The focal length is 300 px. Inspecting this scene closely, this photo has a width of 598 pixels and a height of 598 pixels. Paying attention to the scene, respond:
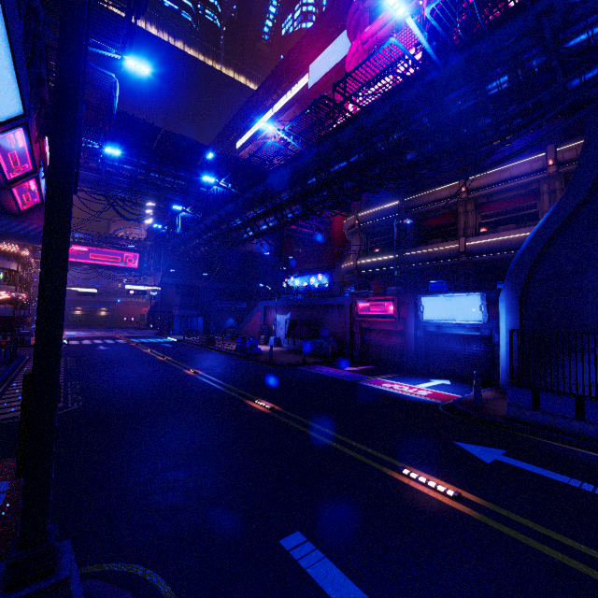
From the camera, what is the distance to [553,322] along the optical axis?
11938mm

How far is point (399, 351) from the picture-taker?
20141 millimetres

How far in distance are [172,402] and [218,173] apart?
28883 mm

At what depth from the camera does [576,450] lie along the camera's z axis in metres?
7.61

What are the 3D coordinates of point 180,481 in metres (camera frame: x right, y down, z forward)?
(-2.27, 3.51, 5.74)

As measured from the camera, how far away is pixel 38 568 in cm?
245

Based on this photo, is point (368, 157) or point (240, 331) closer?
point (368, 157)

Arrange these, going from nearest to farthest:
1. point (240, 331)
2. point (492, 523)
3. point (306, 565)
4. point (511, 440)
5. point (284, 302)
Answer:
point (306, 565)
point (492, 523)
point (511, 440)
point (284, 302)
point (240, 331)

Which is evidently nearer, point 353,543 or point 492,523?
point 353,543

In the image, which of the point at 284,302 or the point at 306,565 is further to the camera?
the point at 284,302

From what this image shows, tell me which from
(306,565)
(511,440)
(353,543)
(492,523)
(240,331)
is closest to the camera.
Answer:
(306,565)

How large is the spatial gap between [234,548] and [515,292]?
1379 cm

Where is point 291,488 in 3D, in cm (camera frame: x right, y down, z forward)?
(-15, 355, 562)

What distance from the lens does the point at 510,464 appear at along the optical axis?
677 cm

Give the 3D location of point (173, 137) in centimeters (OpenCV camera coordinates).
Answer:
(-1148, -1472, 2731)

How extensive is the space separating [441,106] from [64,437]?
55.0 feet

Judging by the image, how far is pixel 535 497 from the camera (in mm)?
5523

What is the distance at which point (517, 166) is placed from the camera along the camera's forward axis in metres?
19.1

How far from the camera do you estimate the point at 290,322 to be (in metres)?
28.3

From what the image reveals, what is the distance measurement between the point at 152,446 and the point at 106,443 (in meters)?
1.17

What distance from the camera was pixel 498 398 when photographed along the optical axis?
11875 mm

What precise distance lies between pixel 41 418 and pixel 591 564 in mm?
6786

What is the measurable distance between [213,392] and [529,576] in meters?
10.7
